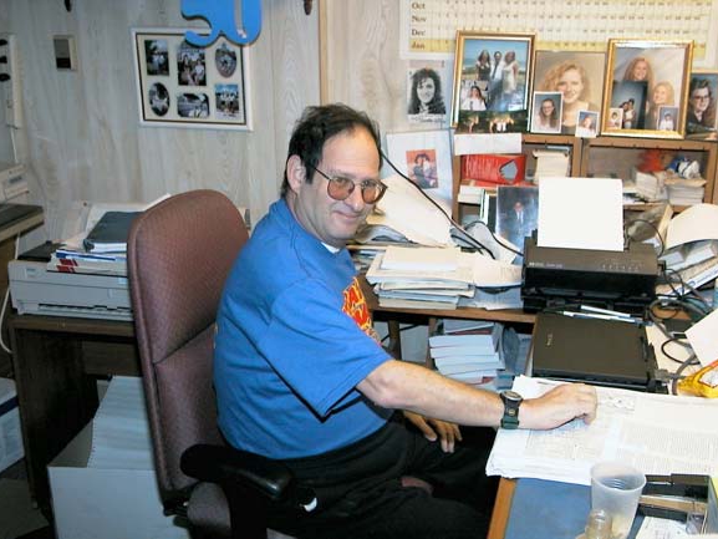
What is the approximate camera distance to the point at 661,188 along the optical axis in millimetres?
2270

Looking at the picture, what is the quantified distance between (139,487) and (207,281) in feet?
2.73

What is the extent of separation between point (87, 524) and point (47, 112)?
4.45 feet

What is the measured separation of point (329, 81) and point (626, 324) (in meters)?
1.24

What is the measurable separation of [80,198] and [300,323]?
1689 millimetres

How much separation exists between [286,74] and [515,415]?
1.51 m

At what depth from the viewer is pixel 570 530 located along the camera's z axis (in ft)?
3.68

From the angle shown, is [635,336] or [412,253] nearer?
[635,336]

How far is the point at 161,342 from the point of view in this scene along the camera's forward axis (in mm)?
1455

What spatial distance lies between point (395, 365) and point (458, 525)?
0.33m

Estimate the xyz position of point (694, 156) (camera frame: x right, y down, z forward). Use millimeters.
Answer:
(1011, -341, 2305)

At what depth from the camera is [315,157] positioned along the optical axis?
1505 millimetres

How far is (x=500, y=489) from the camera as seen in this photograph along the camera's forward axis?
47.9 inches

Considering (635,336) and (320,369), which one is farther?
(635,336)

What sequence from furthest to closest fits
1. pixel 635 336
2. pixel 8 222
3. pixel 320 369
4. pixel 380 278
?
pixel 8 222 → pixel 380 278 → pixel 635 336 → pixel 320 369

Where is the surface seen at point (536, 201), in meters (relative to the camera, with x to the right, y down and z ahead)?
(0.52, -0.20, 2.26)

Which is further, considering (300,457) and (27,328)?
(27,328)

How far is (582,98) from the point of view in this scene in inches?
89.9

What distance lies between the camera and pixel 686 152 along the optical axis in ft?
7.55

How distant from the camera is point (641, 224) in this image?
2.16 metres

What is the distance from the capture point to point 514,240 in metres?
2.25

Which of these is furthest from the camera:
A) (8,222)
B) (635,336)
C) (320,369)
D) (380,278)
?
(8,222)

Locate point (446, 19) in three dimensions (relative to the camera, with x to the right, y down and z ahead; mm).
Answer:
(267, -767, 2363)
